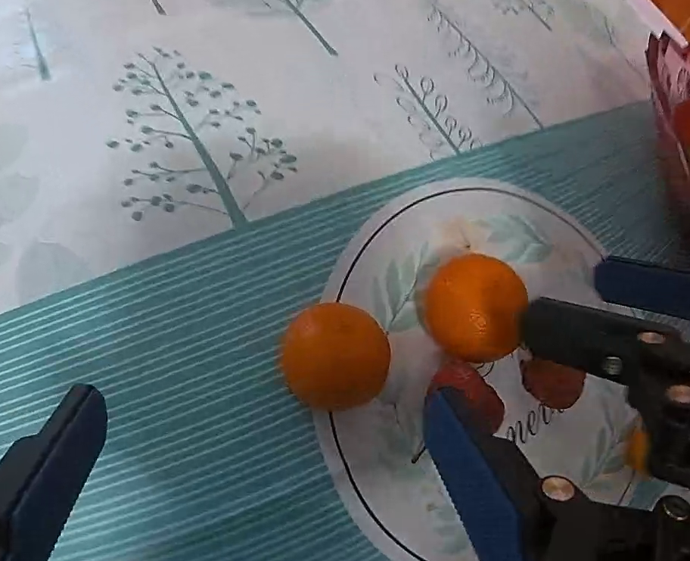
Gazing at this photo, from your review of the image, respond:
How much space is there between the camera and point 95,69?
0.695ft

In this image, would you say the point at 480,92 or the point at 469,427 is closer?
the point at 469,427

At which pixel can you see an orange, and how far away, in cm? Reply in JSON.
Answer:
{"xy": [336, 355], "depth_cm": 15.2}

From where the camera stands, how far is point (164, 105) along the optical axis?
21.2 centimetres

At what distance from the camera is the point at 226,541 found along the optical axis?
14.9cm

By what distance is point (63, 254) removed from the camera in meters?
0.17

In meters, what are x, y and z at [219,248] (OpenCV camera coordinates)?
(-0.053, -0.013, 0.191)

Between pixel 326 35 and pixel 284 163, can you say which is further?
pixel 326 35

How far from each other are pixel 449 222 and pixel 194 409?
0.478 feet

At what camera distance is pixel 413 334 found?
198 millimetres

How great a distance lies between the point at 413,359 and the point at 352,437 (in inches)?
1.64

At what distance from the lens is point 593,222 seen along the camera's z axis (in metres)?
0.25

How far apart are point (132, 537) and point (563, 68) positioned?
1.319 feet

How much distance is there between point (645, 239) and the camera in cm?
26.4

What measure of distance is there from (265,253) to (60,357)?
97mm

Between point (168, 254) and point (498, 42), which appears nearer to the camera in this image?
point (168, 254)

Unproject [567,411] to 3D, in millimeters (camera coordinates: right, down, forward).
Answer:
(111, 63, 204)

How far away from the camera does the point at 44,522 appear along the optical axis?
67 mm

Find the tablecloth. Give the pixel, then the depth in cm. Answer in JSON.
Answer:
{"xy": [187, 512], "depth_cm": 14.9}
